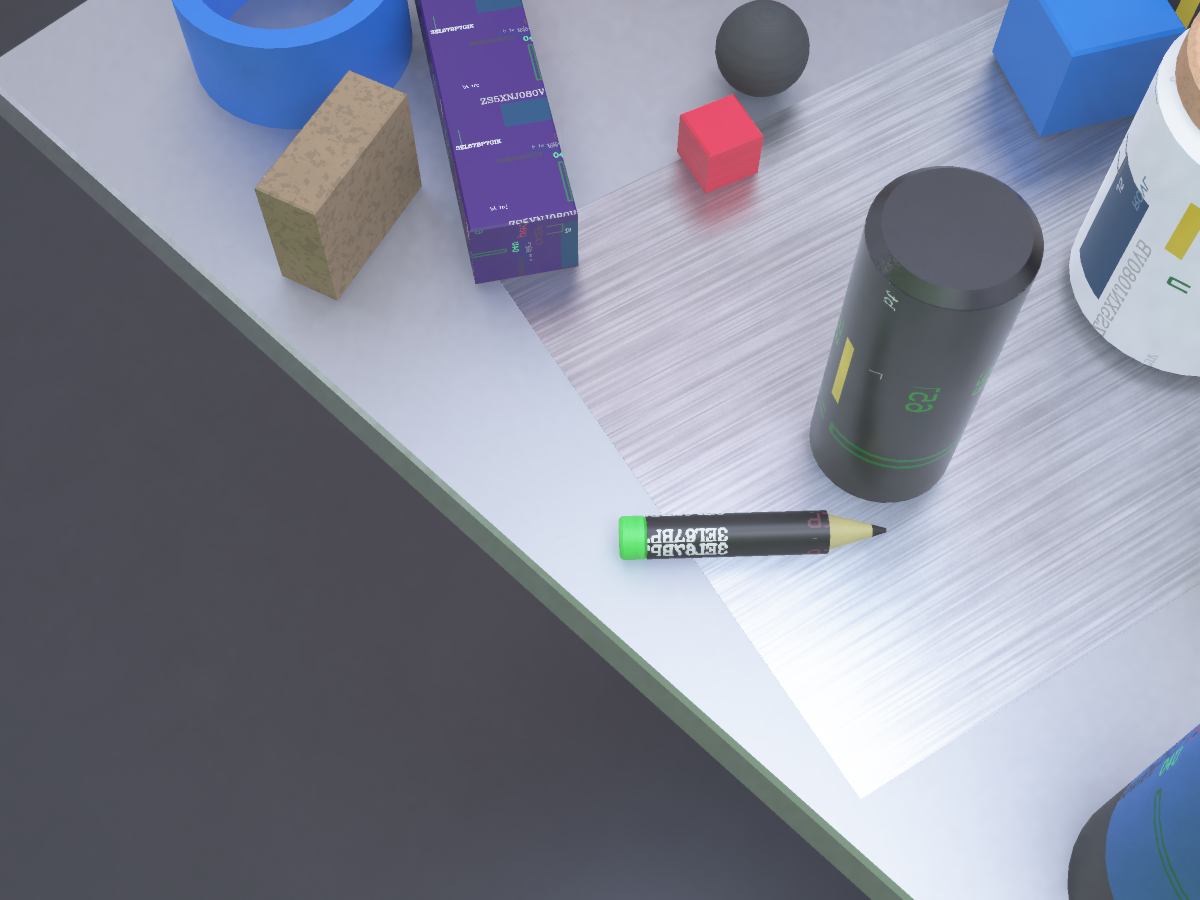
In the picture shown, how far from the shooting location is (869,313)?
446 millimetres

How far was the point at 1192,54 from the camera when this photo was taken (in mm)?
472

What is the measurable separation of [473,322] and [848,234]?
158mm

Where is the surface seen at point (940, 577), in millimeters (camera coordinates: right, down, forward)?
(122, 46, 522)

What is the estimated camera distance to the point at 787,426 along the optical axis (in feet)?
1.81

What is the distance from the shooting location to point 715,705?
49.9 centimetres

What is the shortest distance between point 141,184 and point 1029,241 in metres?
0.37

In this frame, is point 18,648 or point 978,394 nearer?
point 978,394

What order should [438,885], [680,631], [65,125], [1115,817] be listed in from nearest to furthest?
1. [1115,817]
2. [680,631]
3. [65,125]
4. [438,885]

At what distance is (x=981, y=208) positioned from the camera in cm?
43.3

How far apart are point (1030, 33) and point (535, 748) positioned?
0.96 m

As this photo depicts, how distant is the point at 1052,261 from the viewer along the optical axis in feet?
1.93

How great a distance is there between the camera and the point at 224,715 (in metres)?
1.42

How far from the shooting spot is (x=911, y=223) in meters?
0.43

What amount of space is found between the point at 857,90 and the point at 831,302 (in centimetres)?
11.3

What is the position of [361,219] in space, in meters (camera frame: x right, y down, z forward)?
(-0.093, -0.090, 0.565)

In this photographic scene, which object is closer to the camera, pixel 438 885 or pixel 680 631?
pixel 680 631
